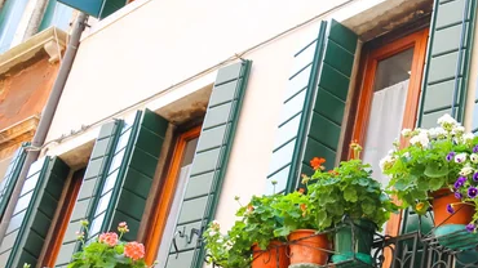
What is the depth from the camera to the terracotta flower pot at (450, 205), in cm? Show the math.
Edge pixels: (431, 207), (474, 207)
Actual size across the view: about 19.7 cm
Size in pixels = 474 - 431 = 43 px
Focal length: about 1060 px
Depth = focal length * actual size / size in pixels = 1060 * 19.7 / 43 = 485.6 cm
